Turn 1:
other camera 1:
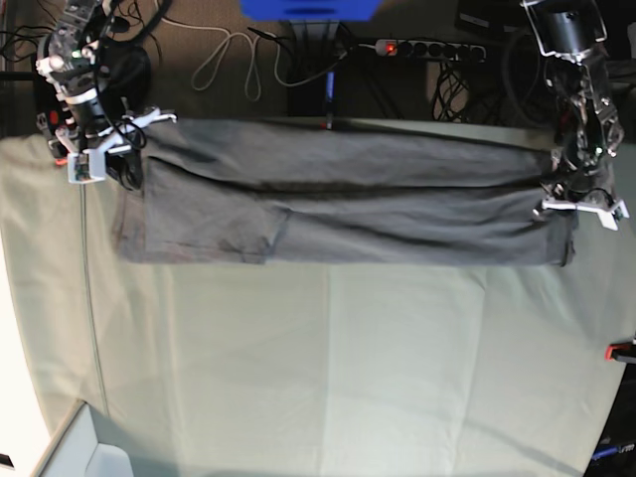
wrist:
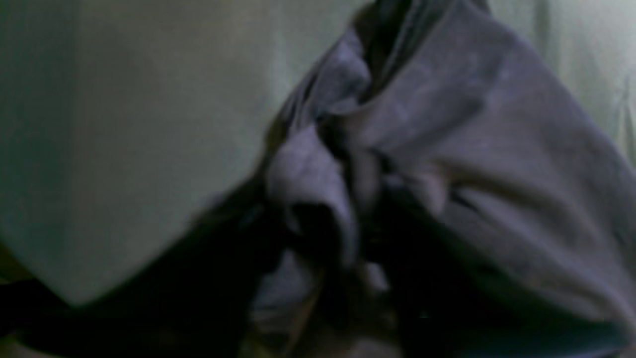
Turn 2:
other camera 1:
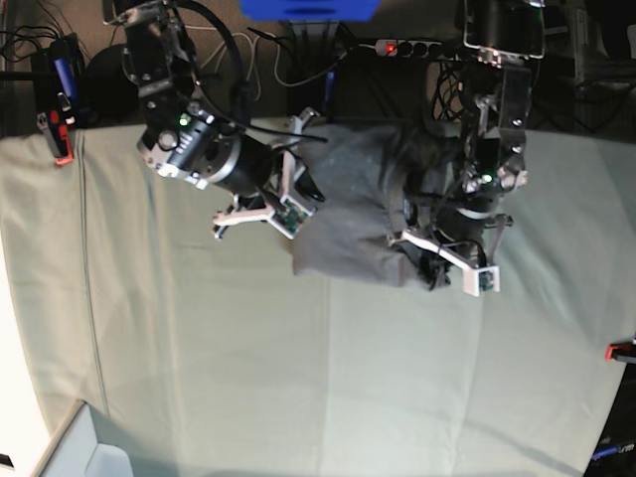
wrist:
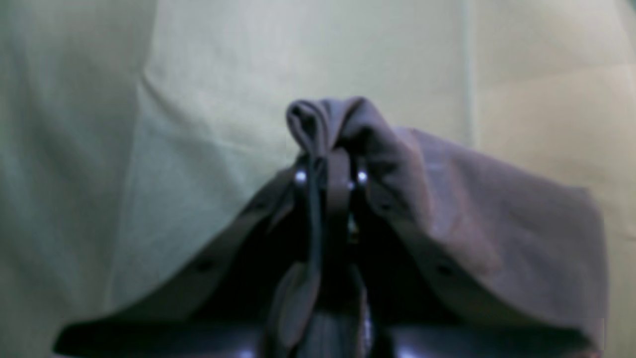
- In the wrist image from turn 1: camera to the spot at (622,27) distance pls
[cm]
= 15.2
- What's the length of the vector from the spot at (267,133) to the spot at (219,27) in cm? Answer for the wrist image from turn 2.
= 8.2
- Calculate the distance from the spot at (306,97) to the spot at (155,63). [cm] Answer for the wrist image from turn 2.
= 9.8
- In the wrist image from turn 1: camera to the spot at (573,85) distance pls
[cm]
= 14.6
